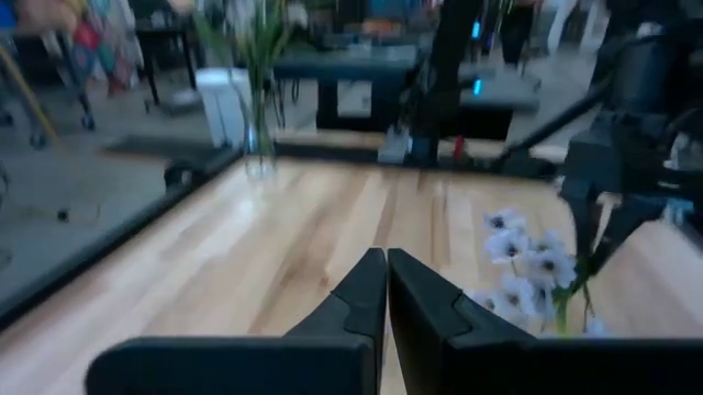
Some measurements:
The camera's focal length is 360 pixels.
Question: If I'm looking through this camera, how far away is point (438, 182), in m? Roughly is fine.
Answer: It's about 0.6 m away.

Question: Depth reading at point (292, 258), in m? Roughly is fine.
Answer: It's 0.4 m away.

Question: What's the distance between point (438, 182) and point (215, 120), in m? Roughly is fine.
Answer: Just about 2.9 m.

Question: Less than 2 m between the lens and point (215, 120)? (Y/N)
Answer: N

Question: how far away is point (153, 114) from the camera in this shot
Use m. Roughly is fine.
Answer: Its depth is about 4.0 m.

Question: Measure how far point (292, 258) and point (104, 88) are from each other. Use m. Roughly is fine.
Answer: I get 5.6 m.

Question: Say whether point (49, 168) is located less than 6 m from the camera that shot this. (Y/N)
Answer: Y

